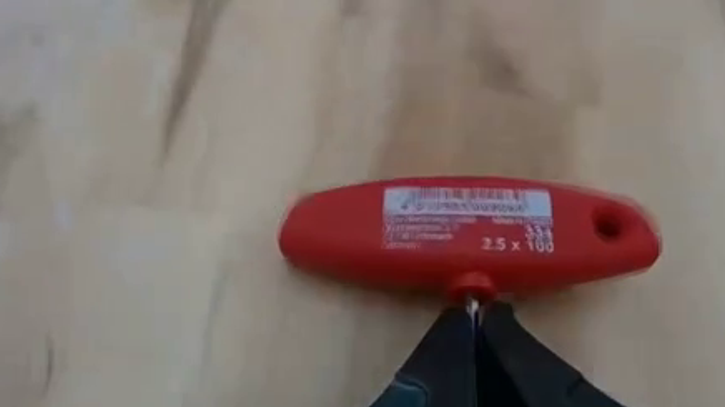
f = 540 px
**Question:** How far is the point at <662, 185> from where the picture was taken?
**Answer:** 5.6 inches

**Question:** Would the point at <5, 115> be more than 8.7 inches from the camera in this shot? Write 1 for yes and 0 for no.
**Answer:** 0

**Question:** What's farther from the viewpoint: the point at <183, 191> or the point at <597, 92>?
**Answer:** the point at <597, 92>

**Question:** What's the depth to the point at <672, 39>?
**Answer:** 6.8 inches

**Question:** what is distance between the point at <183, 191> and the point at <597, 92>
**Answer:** 4.7 inches

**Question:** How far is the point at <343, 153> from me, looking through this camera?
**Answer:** 5.6 inches

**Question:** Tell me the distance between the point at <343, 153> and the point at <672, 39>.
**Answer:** 4.8 inches

